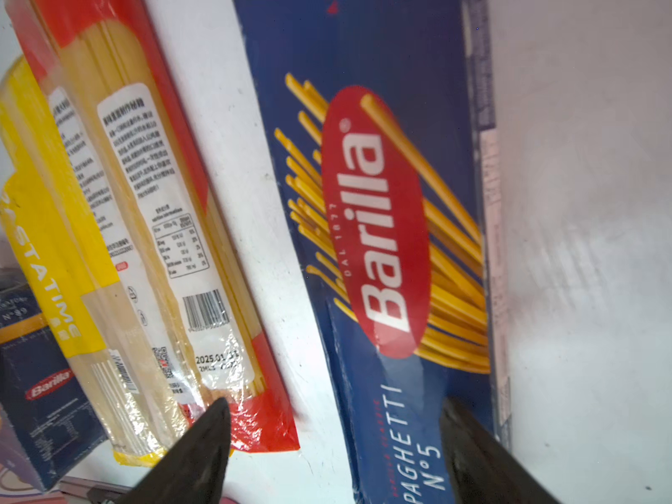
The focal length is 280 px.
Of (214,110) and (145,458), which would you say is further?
(145,458)

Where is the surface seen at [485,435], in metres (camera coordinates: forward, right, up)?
(0.074, 0.039, -0.044)

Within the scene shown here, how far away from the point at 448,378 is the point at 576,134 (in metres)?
0.088

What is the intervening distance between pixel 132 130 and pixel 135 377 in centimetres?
17.4

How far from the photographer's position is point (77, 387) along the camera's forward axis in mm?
292

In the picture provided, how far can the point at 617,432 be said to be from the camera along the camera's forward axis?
119 millimetres

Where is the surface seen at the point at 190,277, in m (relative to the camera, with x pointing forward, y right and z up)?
(0.157, -0.082, -0.014)

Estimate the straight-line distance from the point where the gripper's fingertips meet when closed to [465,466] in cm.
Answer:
4.2

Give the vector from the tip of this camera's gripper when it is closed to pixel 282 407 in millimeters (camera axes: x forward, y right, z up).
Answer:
(88, -32, -44)

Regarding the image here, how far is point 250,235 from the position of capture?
0.163 m

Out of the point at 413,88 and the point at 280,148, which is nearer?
the point at 413,88

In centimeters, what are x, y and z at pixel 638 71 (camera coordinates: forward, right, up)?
(8.6, 9.0, 5.0)

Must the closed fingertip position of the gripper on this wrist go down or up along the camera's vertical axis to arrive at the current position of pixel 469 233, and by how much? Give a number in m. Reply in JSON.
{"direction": "up", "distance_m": 0.055}

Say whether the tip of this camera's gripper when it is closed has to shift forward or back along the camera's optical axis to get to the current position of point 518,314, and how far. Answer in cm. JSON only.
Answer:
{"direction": "forward", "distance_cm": 2.6}

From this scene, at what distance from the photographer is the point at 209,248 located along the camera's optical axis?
0.506 ft

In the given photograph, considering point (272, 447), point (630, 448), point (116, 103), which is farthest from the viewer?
point (272, 447)

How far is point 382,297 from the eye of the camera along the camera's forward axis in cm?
9.7

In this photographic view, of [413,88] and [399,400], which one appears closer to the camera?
[413,88]

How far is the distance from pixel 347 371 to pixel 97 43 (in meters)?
0.187

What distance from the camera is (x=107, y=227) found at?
0.556 ft

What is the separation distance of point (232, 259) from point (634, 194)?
175 mm

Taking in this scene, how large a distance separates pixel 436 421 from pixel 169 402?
198 millimetres

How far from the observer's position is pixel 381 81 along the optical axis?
79 mm

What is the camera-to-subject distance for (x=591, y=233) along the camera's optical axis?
102 millimetres

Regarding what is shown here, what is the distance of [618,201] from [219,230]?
6.83 inches

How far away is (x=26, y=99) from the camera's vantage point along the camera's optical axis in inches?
6.77

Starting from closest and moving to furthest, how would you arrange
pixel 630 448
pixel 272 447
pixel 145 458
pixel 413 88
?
pixel 413 88
pixel 630 448
pixel 272 447
pixel 145 458
